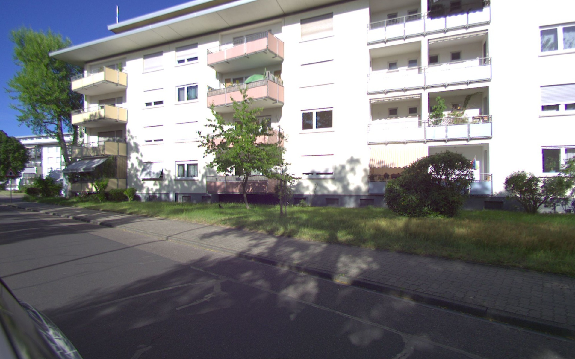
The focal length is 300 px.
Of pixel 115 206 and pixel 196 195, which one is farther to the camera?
pixel 196 195

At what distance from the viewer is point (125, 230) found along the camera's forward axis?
10428 mm

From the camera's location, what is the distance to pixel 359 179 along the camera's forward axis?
55.5ft

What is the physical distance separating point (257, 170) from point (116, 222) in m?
6.26

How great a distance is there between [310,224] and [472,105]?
42.0ft

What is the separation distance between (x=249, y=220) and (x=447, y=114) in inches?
505

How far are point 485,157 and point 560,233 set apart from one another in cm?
1103

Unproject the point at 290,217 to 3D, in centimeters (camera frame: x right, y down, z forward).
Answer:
(27, 141, 1126)

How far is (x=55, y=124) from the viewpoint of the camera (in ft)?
87.0

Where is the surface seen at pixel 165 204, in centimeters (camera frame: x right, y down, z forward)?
(-712, 155, 1815)

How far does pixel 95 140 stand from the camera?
85.3 feet

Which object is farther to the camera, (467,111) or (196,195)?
(196,195)

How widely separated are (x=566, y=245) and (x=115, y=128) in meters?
28.0

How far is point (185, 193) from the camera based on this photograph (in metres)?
21.7

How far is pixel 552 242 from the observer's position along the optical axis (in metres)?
5.69

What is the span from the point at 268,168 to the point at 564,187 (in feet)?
37.4

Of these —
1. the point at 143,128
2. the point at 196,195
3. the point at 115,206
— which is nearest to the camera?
the point at 115,206

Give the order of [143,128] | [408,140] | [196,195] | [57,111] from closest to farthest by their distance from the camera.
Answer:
[408,140] → [196,195] → [143,128] → [57,111]

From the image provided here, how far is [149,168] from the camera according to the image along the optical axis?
23.2 m

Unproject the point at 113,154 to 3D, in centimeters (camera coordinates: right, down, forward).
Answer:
(-1312, -184, 2313)

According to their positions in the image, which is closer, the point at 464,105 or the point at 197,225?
the point at 197,225

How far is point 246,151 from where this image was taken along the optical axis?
507 inches

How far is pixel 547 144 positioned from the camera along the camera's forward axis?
1370 cm
